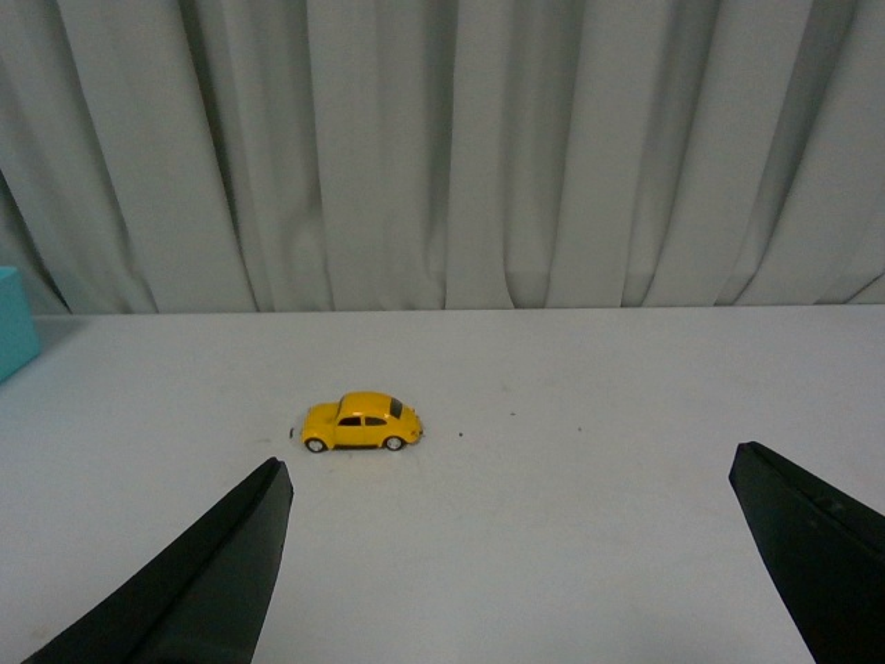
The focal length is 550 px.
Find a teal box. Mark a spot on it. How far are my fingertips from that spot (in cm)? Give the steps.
Where the fingertips would meet: pixel (486, 462), depth ≈ 10.0 cm
Teal box: pixel (20, 345), depth ≈ 60.6 cm
Forward = object depth − fingertip depth = 60.6 − 10.0 = 50.6 cm
Right of the fingertips ≈ -47.8 cm
Down from the fingertips ≈ -1.5 cm
Total distance = √(forward² + right² + down²) = √(50.6² + (-47.8)² + (-1.5)²) = 69.6 cm
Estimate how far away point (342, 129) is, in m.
0.547
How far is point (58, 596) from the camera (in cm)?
37.4
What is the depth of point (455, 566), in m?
0.390
